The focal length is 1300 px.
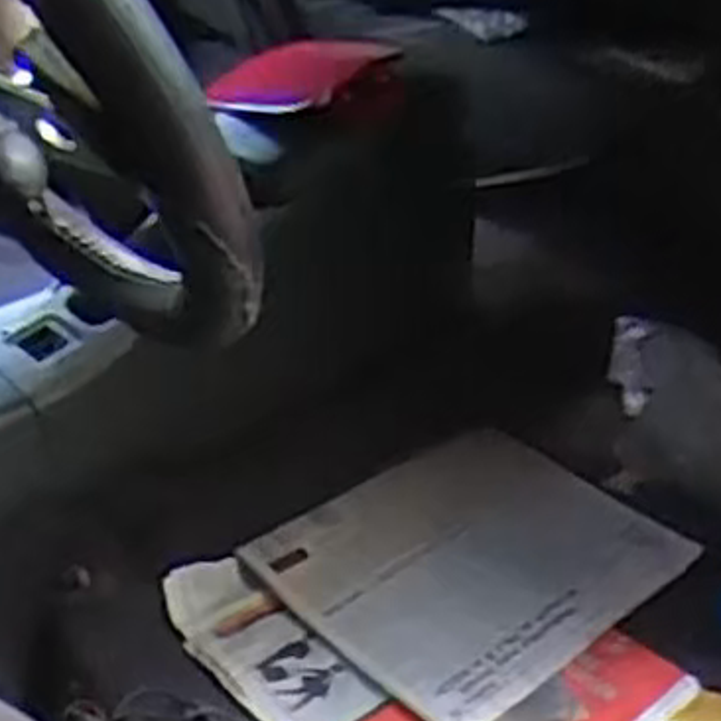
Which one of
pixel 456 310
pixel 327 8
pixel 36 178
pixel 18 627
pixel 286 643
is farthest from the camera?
pixel 327 8

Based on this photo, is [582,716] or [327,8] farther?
[327,8]

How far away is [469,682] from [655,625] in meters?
0.18

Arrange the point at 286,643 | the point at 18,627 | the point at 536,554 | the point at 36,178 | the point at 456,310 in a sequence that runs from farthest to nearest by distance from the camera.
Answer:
the point at 456,310, the point at 536,554, the point at 286,643, the point at 18,627, the point at 36,178

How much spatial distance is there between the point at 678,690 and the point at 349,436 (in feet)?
1.38

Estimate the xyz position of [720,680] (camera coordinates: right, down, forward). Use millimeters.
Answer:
(300, 266, 1052)

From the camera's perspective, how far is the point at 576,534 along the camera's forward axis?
122.7 centimetres

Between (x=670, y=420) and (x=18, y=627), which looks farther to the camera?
(x=670, y=420)

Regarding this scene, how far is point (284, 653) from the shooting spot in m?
1.07

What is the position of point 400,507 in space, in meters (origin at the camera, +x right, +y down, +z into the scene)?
(0.038, 0.140, 1.234)

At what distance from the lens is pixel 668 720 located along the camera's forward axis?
3.331ft

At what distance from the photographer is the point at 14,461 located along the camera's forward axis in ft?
3.37

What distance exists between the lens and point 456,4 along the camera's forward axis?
1.57 m

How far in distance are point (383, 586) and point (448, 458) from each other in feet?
0.67

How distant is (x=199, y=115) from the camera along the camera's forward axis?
44.8 cm

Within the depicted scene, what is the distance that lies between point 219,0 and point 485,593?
95.4 cm

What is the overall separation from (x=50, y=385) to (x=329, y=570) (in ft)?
0.97

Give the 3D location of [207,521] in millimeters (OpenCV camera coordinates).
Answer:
(-135, 143, 1156)

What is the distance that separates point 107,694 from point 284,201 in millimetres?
439

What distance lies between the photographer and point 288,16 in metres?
1.69

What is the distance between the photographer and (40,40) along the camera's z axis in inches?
16.95

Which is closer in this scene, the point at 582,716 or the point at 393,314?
the point at 582,716

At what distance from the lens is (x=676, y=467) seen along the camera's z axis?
4.263 ft
